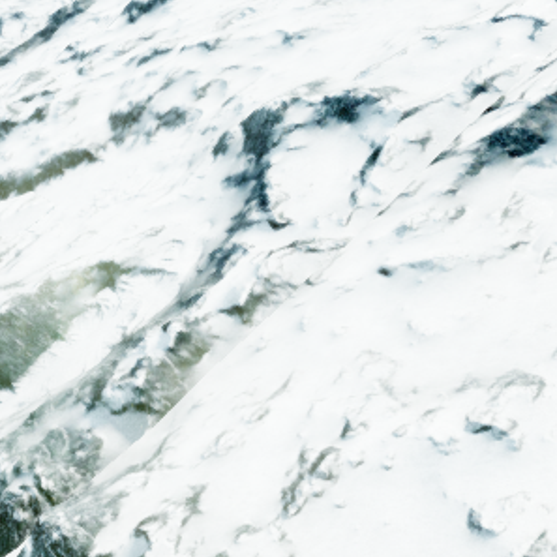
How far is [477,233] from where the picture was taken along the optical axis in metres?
2.71

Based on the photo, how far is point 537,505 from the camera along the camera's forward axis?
1.72 metres

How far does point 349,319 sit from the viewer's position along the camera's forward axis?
2.52m

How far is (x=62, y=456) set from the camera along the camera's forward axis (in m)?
2.30

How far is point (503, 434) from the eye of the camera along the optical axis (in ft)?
6.20

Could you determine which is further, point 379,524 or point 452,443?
point 452,443

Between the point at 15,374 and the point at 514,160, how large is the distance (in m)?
2.58

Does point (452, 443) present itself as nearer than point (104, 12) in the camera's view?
Yes

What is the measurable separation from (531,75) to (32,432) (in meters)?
3.06

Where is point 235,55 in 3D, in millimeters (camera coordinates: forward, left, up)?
(4843, 374, 1677)

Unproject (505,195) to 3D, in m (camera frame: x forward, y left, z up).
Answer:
(2.89, -0.94, 0.33)

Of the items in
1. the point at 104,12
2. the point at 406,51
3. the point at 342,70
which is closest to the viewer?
the point at 406,51

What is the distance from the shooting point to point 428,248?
8.81 feet

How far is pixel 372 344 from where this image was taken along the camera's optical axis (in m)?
2.37

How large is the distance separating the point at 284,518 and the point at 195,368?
0.94 m

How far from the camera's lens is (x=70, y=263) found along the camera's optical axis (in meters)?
3.34

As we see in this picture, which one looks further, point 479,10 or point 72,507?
point 479,10

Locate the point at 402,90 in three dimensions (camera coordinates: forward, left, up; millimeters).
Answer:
(3595, -626, 988)

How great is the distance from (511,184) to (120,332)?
190 cm

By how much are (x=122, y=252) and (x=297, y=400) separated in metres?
1.60

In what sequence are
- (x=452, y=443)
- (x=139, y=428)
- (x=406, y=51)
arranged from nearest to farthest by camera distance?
1. (x=452, y=443)
2. (x=139, y=428)
3. (x=406, y=51)

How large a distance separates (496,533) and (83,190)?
3.51 metres

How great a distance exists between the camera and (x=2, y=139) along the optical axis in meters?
5.05
